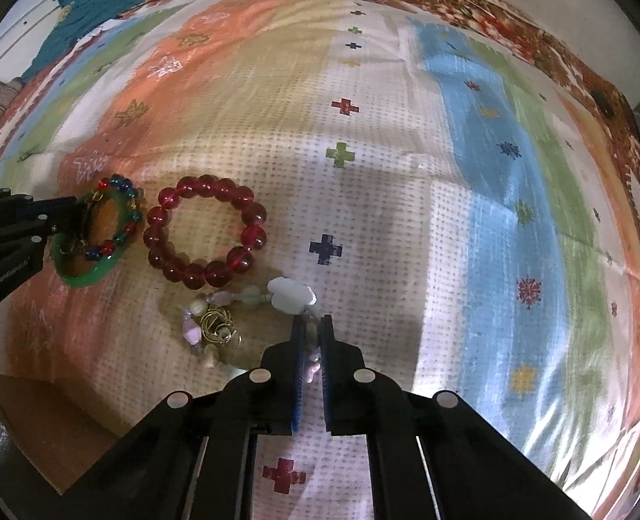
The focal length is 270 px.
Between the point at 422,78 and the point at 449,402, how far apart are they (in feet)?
0.851

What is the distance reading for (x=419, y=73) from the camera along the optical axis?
0.200m

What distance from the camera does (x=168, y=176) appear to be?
0.140 metres

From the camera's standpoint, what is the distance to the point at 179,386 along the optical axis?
10.8 centimetres

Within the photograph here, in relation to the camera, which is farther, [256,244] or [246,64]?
[246,64]

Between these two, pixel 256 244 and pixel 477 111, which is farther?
pixel 477 111

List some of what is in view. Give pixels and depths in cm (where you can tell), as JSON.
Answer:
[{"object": "bangle", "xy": [95, 273]}, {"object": "pale bead bracelet", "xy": [292, 299]}, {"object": "cloth", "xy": [403, 195], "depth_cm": 14.2}, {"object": "gold charm", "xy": [219, 325], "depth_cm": 11.9}]

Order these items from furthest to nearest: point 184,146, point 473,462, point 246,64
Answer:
1. point 246,64
2. point 184,146
3. point 473,462

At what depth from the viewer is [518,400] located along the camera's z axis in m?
0.115

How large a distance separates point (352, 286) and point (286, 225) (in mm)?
46

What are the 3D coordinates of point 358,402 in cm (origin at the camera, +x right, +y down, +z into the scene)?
(1.2, 4.3, 7.1)

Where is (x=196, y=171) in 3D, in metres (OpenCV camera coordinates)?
(-0.074, -0.054, 0.142)

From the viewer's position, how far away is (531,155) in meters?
0.181

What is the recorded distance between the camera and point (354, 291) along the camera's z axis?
0.127 meters

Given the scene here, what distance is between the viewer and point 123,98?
0.556 ft

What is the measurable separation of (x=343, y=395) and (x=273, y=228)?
0.298 ft

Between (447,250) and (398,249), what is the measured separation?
0.101 feet

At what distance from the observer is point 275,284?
0.124 m
